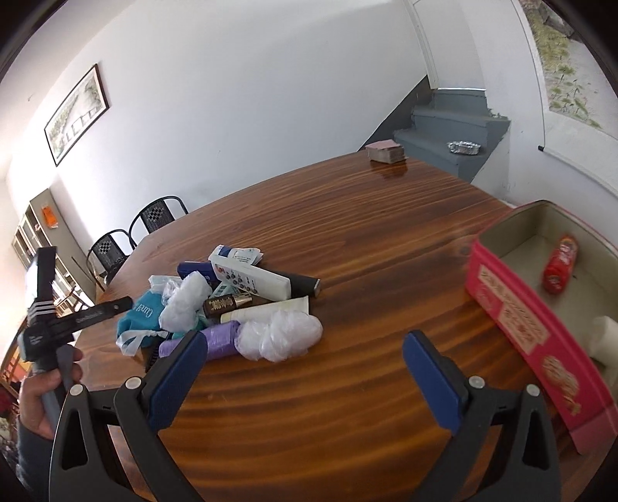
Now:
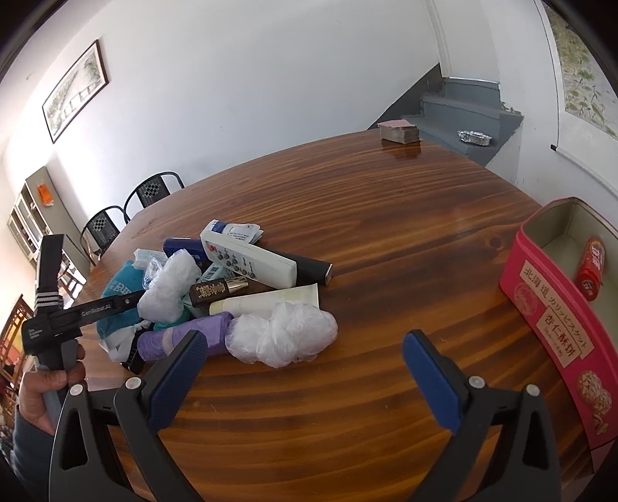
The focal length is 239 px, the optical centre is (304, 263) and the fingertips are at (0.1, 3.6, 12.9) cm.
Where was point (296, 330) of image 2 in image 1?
[289, 329]
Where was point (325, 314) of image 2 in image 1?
[311, 317]
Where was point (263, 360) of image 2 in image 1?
[264, 355]
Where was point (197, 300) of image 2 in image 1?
[209, 312]
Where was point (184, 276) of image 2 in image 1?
[197, 293]
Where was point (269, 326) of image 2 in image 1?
[268, 328]
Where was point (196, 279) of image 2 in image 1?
[208, 296]
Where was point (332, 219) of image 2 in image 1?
[322, 240]
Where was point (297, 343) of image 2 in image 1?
[290, 339]
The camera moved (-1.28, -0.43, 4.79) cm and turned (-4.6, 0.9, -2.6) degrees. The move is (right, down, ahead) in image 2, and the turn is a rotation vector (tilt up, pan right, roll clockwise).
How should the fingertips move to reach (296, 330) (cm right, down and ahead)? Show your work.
In image 1: (289, 329)
Lens distortion: small
With the camera's turn undone = (289, 329) rotated by (4.6, -0.9, 2.6) degrees = (283, 308)
Disparity in y = 308 - 330 = -22 px
Pixels from centre = 308 - 263 = 45 px
Depth = (focal length * move down - pixels from centre * move ahead) / disparity = (239 * (-0.43) - 45 * 4.79) / (-22) = (-102.77 - 215.55) / (-22) = -318.32 / (-22) = 14.5 cm
Right of the camera = (x - centre x) * depth / focal length = (296 - 304) * 14.5 / 239 = -0.5 cm
Down from the camera = (y - centre y) * depth / focal length = (330 - 263) * 14.5 / 239 = 4.1 cm
From the fingertips = (right, down, depth) - fingertips = (-0.5, 4.1, 14.5) - (0.1, 3.6, 12.9) = (-0.6, 0.5, 1.6) cm
If I closed now, would that point be between the fingertips? maybe
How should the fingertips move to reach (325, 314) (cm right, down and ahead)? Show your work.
In image 1: (311, 317)
Lens distortion: small
With the camera's turn undone = (311, 317) rotated by (4.6, -0.9, 2.6) degrees = (305, 297)
Disparity in x = 305 - 325 = -20 px
Pixels from centre = 305 - 304 = 1 px
Depth = (focal length * move right - pixels from centre * move ahead) / disparity = (239 * (-1.28) - 1 * 4.79) / (-20) = (-305.92 - 4.79) / (-20) = -310.71 / (-20) = 15.5 cm
Right of the camera = (x - centre x) * depth / focal length = (325 - 304) * 15.5 / 239 = 1.4 cm
Down from the camera = (y - centre y) * depth / focal length = (314 - 263) * 15.5 / 239 = 3.3 cm
From the fingertips = (right, down, depth) - fingertips = (1.4, 3.3, 15.5) - (0.1, 3.6, 12.9) = (1.3, -0.3, 2.6) cm
If I closed now, would that point be between the fingertips? no
